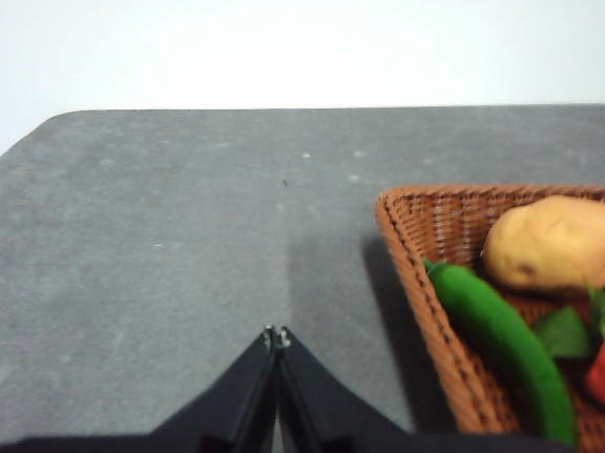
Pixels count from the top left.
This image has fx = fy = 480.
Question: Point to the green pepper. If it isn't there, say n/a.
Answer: (504,346)

